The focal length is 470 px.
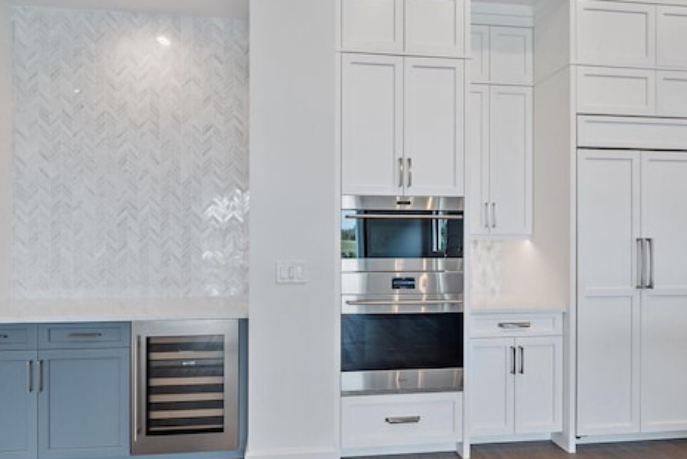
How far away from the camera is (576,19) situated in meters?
3.04

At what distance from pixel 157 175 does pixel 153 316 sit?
114 centimetres

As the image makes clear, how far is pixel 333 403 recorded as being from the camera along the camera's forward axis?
2.55 metres

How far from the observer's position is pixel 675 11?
3.16 meters

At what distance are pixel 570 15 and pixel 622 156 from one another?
0.93 metres

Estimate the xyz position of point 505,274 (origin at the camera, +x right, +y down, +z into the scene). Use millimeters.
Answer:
(1187, 337, 3547)

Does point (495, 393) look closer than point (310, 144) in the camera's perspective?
No

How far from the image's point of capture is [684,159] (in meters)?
3.16

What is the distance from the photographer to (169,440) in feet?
8.58

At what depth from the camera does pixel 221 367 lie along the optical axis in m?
2.68

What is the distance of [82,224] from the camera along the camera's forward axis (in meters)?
3.15

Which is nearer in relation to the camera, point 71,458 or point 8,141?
point 71,458

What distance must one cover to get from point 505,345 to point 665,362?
1.05 meters

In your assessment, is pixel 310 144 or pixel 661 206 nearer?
pixel 310 144

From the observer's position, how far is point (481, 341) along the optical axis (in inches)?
118

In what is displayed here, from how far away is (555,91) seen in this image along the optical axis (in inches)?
124

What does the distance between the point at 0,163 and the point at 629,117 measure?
4083mm

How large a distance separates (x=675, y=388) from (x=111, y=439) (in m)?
3.50

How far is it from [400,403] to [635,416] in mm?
1565

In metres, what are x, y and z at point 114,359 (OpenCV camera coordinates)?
(-1.30, 0.74, 2.55)

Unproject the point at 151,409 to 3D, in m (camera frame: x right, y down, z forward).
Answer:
(-1.11, 1.04, 2.62)
